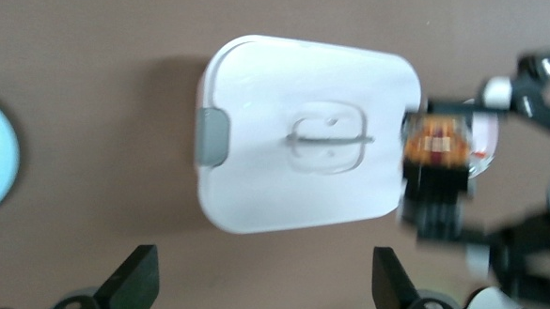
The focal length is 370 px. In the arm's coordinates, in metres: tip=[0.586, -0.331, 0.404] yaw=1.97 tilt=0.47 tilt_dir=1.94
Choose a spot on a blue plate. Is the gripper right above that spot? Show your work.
Blue plate: at (1, 148)
Spot straight below the gripper: (152, 149)
Error right in the image ≈ -0.173 m
Error up in the image ≈ 0.017 m
Image right, in the arm's axes = (cos(yaw), sin(yaw)) = (cos(1.97), sin(1.97)) = (-0.389, 0.921)
Image up, in the arm's axes = (-sin(yaw), cos(yaw)) = (-0.921, -0.389)
Move = error right × image right + error up × image up = -0.173 × (-0.389, 0.921) + 0.017 × (-0.921, -0.389) = (0.052, -0.166) m
Goal = tip + move = (0.586, -0.331) + (0.052, -0.166) = (0.638, -0.497) m
Length of the move = √(0.052² + (-0.166)²) = 0.174 m
Lined up (within 0.02 m)? 0.174 ≥ 0.02, so no
